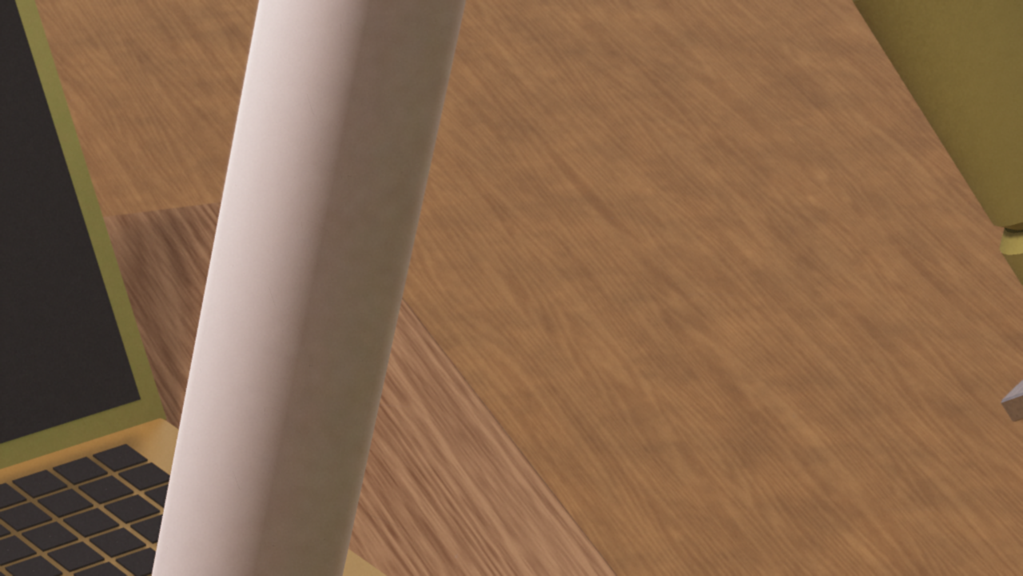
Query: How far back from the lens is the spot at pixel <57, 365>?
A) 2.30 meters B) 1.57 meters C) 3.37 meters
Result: B) 1.57 meters
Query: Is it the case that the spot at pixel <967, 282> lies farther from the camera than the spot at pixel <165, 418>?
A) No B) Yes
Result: B) Yes
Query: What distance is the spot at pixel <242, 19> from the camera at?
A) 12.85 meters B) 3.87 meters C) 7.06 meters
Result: B) 3.87 meters
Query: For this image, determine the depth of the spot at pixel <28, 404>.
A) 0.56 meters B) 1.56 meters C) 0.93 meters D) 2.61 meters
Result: B) 1.56 meters
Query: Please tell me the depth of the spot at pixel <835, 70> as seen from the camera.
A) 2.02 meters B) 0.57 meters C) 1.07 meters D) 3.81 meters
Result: D) 3.81 meters
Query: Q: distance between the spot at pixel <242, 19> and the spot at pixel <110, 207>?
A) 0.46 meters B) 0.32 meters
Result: A) 0.46 meters
